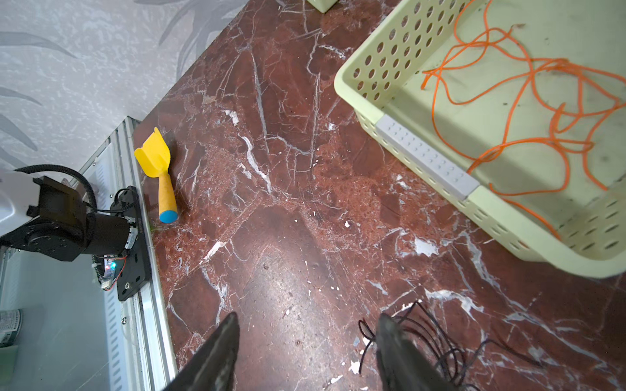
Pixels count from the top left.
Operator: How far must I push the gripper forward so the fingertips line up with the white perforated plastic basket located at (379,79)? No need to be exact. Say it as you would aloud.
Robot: twenty centimetres
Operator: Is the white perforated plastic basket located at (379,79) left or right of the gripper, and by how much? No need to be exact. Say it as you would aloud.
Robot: right: eight centimetres
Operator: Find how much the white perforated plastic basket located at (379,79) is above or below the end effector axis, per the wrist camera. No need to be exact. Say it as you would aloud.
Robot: up: nine centimetres
